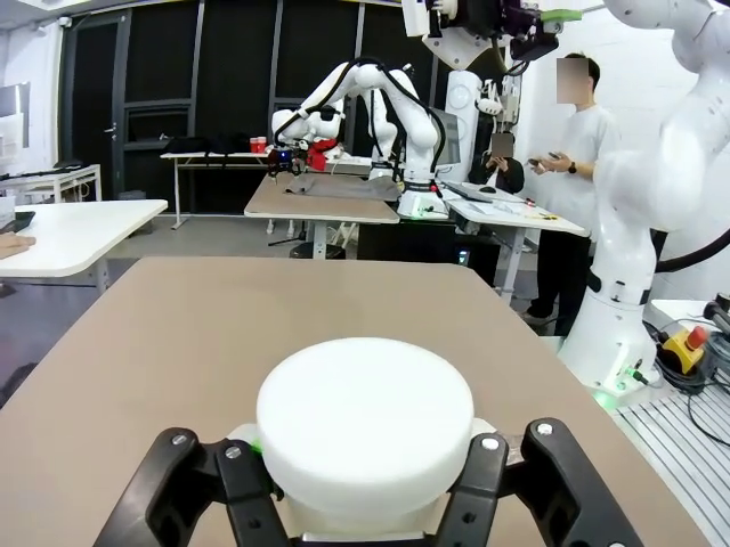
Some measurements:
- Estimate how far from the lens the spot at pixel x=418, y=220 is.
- About 1.66 m.
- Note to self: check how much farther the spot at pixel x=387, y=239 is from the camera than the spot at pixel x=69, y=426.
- Something like 1.82 m.
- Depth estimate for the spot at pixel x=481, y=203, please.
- The spot at pixel x=481, y=203 sits about 1.95 m away.
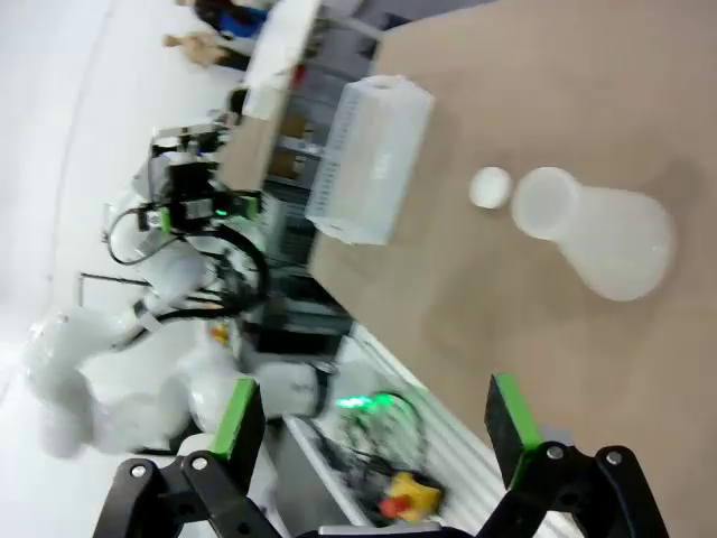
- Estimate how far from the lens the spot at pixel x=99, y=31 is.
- About 3.33 m.
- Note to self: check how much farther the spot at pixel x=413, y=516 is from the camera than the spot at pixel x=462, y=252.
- Something like 0.09 m.
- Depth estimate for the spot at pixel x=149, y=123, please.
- The spot at pixel x=149, y=123 sits about 3.97 m away.
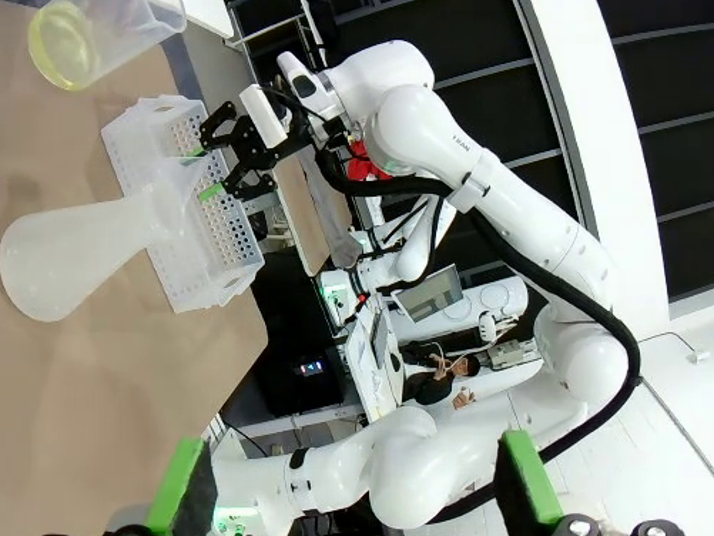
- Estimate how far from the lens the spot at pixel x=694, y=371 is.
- About 3.55 m.
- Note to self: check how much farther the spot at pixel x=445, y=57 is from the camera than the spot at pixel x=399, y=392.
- Something like 1.95 m.
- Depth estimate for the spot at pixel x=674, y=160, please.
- The spot at pixel x=674, y=160 sits about 4.24 m away.
